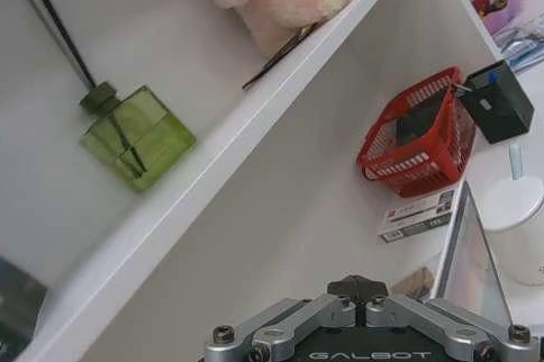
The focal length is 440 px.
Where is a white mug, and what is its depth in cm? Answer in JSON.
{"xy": [535, 237], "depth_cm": 44.5}
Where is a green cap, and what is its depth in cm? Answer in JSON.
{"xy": [100, 101], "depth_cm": 47.8}
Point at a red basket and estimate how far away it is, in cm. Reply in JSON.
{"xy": [415, 169], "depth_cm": 72.5}
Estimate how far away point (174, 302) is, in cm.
51.6
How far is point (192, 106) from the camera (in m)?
0.610
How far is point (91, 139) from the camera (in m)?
0.463
